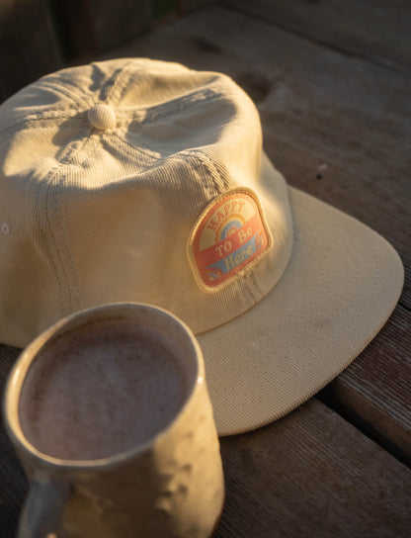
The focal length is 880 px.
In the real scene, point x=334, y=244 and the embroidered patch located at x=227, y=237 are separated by 8.8 cm, point to point.
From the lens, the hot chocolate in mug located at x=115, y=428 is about 39.1 cm away.
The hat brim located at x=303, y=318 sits 50.0 cm from the camera.
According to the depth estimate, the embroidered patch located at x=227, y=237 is 49.0 cm from the camera.
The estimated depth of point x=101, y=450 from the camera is 38.5 cm.
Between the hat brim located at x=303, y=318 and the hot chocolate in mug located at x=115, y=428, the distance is 15.0 cm.
